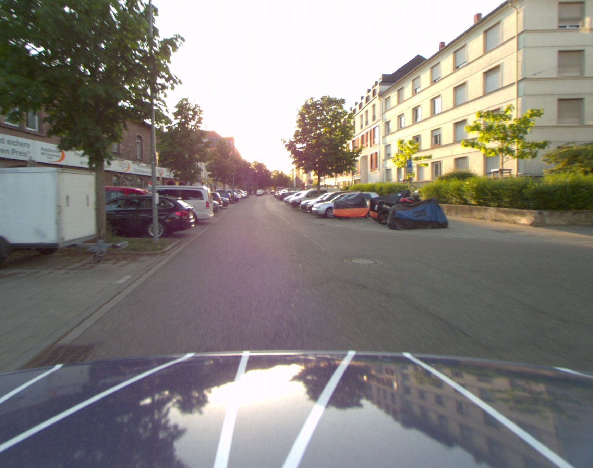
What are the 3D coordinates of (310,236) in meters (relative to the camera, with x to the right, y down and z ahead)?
(0.39, 0.04, 11.93)

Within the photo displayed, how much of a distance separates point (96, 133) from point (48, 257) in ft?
11.1

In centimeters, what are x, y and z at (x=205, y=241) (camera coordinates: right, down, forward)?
(-320, 27, 1049)

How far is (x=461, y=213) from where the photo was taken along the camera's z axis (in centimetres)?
1697

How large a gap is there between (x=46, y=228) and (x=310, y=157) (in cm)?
2113

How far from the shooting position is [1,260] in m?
5.27

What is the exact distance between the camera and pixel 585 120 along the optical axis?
72.7 feet

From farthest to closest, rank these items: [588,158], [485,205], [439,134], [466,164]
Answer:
[439,134]
[466,164]
[588,158]
[485,205]

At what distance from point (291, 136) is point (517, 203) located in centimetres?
1512

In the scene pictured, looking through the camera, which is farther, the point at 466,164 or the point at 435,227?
the point at 466,164

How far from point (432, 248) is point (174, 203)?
815cm

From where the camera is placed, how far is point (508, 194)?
1406 cm

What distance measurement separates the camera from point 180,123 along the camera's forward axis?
1905 centimetres

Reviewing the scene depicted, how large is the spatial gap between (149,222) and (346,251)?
20.7 feet

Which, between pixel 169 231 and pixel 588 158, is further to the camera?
pixel 588 158

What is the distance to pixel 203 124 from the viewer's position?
64.8 feet

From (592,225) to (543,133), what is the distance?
1168cm

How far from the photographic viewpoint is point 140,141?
2530 cm

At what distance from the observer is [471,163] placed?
87.7ft

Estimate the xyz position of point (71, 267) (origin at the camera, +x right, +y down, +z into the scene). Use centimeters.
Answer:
(-514, 80, 650)

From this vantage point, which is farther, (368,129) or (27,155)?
(368,129)

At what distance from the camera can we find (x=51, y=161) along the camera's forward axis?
542 inches

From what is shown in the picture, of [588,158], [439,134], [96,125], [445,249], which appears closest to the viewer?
[96,125]
